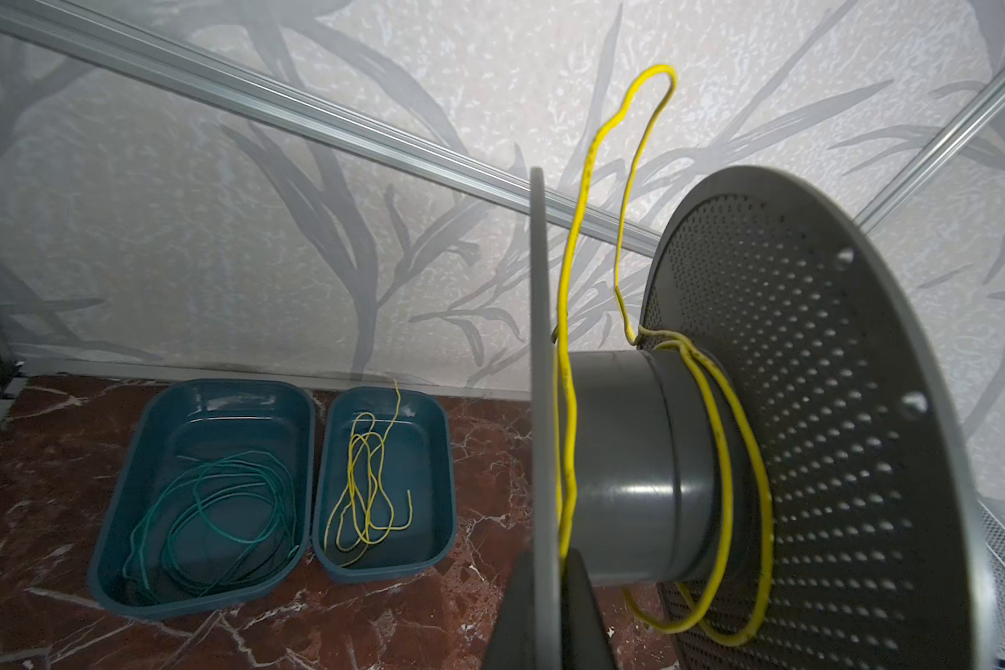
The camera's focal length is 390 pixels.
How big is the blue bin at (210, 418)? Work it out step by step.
True size ~ 24.9 cm
Edge pixels: (193, 613), (214, 380)
Size in the image = sqrt((214 - 193)**2 + (613 - 380)**2) = 234 px
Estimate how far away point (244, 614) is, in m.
0.416
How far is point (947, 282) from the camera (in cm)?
67.2
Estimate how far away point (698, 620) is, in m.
0.119
